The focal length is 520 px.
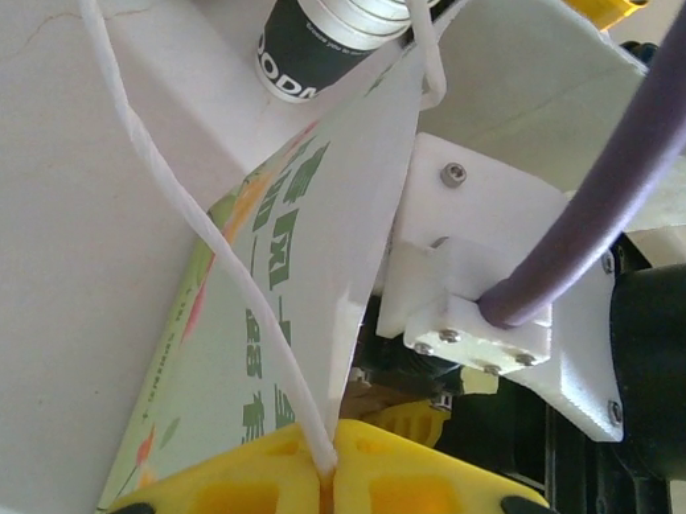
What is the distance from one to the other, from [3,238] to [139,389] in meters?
0.118

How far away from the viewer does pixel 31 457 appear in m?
0.271

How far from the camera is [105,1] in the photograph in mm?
354

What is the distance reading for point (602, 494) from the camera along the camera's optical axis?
132 millimetres

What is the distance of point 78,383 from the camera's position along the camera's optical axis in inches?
11.46

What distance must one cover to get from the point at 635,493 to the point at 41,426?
0.920ft

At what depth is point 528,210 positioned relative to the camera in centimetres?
11.9

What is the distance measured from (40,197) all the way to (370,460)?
0.302 metres

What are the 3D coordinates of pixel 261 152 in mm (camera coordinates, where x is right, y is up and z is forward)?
(-62, 79, 391)

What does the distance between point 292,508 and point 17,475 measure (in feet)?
0.906

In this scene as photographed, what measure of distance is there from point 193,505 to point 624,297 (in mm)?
121

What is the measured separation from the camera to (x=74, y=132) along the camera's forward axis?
323 millimetres

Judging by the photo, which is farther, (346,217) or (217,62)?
(217,62)

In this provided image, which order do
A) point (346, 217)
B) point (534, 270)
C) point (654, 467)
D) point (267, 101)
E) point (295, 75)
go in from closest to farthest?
point (534, 270), point (346, 217), point (654, 467), point (295, 75), point (267, 101)

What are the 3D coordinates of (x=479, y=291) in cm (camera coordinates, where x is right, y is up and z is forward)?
(2.5, -0.6, 9.8)

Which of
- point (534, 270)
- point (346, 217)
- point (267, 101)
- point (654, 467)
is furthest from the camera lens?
point (267, 101)

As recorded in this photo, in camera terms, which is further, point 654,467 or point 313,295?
point 654,467

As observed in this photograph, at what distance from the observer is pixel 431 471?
7.2cm

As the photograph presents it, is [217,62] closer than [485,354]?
No

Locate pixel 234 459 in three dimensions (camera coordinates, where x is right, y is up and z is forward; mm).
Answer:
(-16, -30, 75)

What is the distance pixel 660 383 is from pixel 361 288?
8.2 cm

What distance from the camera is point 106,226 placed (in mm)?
320

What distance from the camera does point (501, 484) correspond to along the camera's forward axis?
0.069 m
